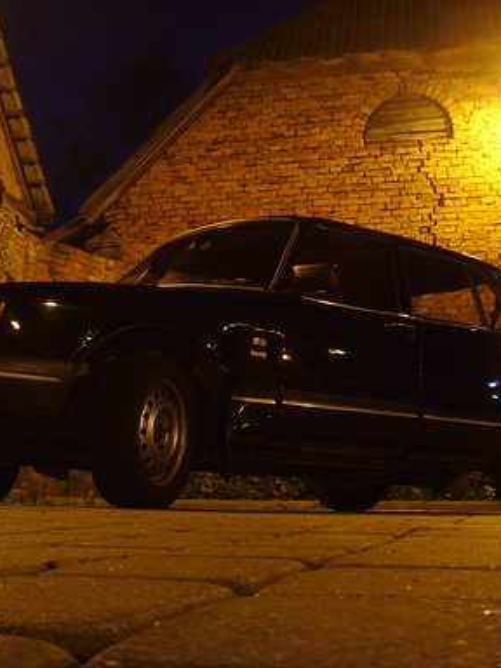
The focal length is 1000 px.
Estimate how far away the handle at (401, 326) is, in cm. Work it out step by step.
Endpoints: (384, 323), (415, 327)
Actual size ~ 14.8 cm
Size in the image = sqrt((415 - 384)**2 + (327 - 323)**2) = 31 px
Depth = focal length * actual size / size in the image = 1000 * 14.8 / 31 = 477.4 cm
